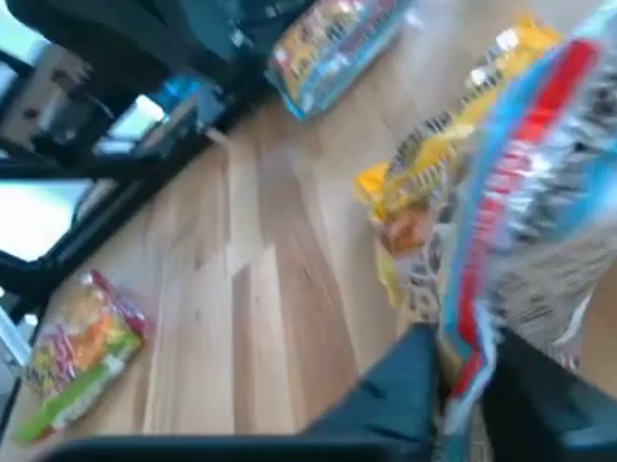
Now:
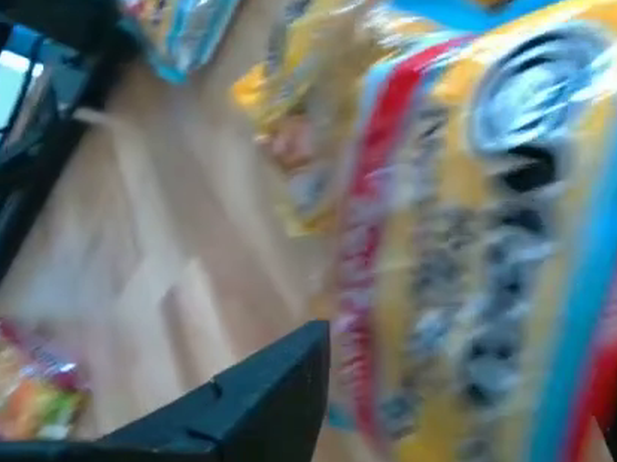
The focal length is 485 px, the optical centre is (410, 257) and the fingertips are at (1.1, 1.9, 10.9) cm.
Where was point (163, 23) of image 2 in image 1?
[301, 77]
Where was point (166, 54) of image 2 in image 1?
[296, 97]
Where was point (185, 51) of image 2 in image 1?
[310, 98]
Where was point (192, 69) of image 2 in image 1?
[312, 111]
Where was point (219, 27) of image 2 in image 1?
[339, 88]
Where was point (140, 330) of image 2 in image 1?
[211, 294]
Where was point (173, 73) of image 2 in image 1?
[297, 111]
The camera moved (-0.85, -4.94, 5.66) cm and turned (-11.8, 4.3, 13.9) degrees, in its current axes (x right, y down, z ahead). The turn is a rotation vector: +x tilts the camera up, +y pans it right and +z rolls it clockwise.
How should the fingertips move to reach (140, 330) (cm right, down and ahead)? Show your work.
In image 1: (211, 294)
Lens distortion: small
Without the rotation = (211, 294) rotated by (11.8, -4.3, -13.9) degrees = (172, 247)
Parallax in y = 247 - 330 = -83 px
Pixels from centre = 247 - 257 = -10 px
Depth = (focal length * move down - pixels from centre * move ahead) / parallax = (485 * (-4.94) - (-10) * 5.66) / (-83) = (-2395.9 - (-56.6)) / (-83) = -2339.3 / (-83) = 28.2 cm
Right of the camera = (x - centre x) * depth / focal length = (140 - 410) * 28.2 / 485 = -15.7 cm
Down from the camera = (y - centre y) * depth / focal length = (330 - 257) * 28.2 / 485 = 4.2 cm
Offset = (right, down, depth) - fingertips = (-15.7, 4.2, 28.2) - (1.1, 1.9, 10.9) = (-16.8, 2.3, 17.3) cm
Between the fingers? no
